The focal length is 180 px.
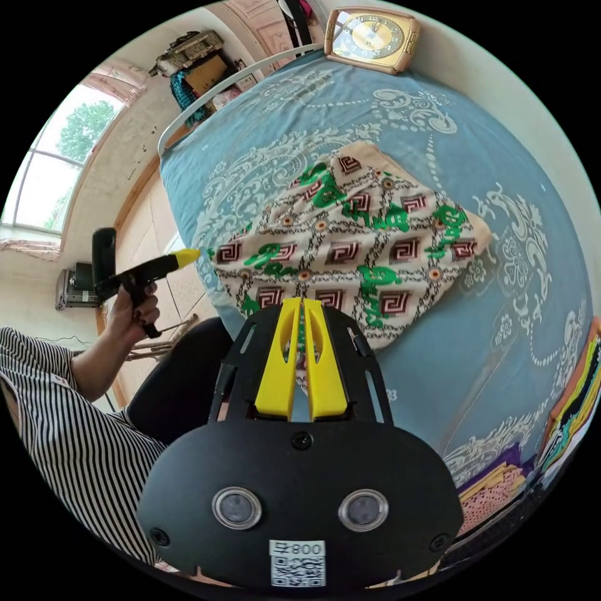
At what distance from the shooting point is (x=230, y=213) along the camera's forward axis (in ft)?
1.372

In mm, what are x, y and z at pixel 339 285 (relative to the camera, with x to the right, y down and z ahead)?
(70, -40, 332)

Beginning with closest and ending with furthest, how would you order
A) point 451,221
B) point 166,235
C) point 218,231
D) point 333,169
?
point 451,221, point 333,169, point 218,231, point 166,235

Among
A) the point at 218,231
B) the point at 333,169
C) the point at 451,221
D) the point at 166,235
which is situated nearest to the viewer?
the point at 451,221

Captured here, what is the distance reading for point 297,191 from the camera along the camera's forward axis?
1.188 feet

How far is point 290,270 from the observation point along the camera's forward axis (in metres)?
0.347

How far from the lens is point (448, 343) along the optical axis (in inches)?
10.77

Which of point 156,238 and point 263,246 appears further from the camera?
point 156,238

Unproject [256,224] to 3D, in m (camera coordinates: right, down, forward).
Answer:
(-0.110, -0.192, 0.382)

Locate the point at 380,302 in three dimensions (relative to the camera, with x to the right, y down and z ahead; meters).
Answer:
(0.145, -0.006, 0.310)

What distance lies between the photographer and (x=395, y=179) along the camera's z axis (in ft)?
0.975

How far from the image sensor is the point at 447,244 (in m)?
0.255

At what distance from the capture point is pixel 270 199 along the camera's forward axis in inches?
15.36

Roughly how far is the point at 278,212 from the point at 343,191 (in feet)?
0.496

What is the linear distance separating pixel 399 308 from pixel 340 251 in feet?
0.506

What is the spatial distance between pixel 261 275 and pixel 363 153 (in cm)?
37.8

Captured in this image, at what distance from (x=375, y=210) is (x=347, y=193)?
0.230 ft

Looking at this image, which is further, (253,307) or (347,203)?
(253,307)

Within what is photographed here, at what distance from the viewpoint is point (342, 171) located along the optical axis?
0.317 meters

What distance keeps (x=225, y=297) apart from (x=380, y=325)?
0.345m

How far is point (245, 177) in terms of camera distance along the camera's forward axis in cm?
42.2

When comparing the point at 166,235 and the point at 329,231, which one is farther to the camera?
the point at 166,235

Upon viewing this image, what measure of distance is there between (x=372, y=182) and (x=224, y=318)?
45.7 centimetres
